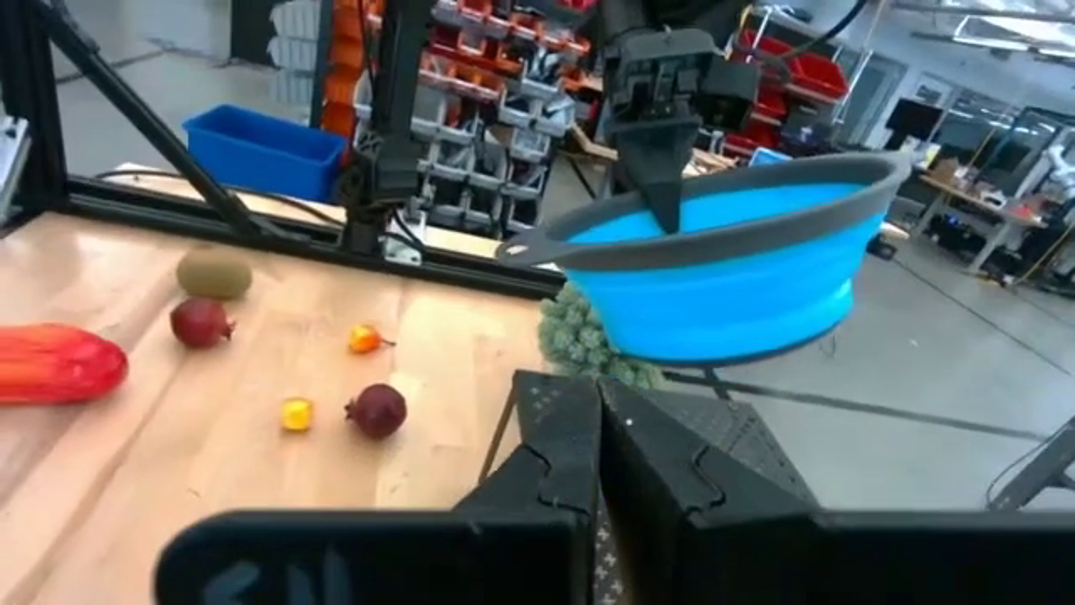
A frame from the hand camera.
### Is the fruit near [375, 410] narrower than 10 cm or not?
yes

### To reach the fruit near [375, 410] in this image, which way should the blue crate near [259, 152] go vertically?
down

### depth check: moving the fruit near [375, 410] to the blue crate near [259, 152], does it go closer to the camera or farther from it?
farther

